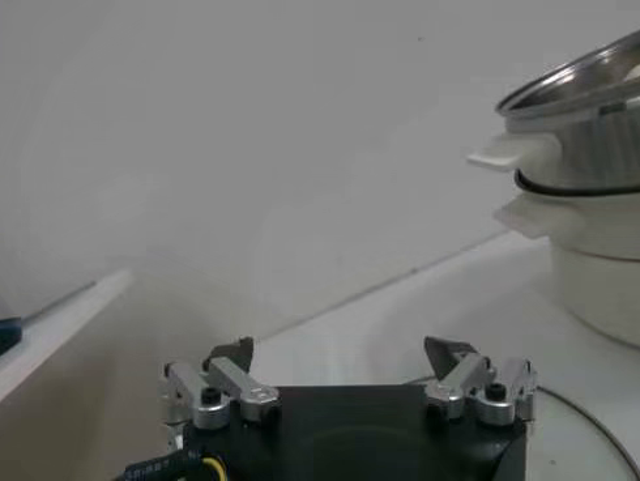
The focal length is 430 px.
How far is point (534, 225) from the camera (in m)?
0.341
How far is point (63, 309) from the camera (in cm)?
52.4
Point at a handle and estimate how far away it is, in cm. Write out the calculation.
Position in the image: (515, 149)
Edges: (476, 152), (560, 152)
Apparent span = 560 - 476 = 84 px
Actual span ~ 6.9 cm
Depth = focal length * actual span / apparent span = 430 * 6.9 / 84 = 35.3 cm
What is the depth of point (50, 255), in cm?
67.8
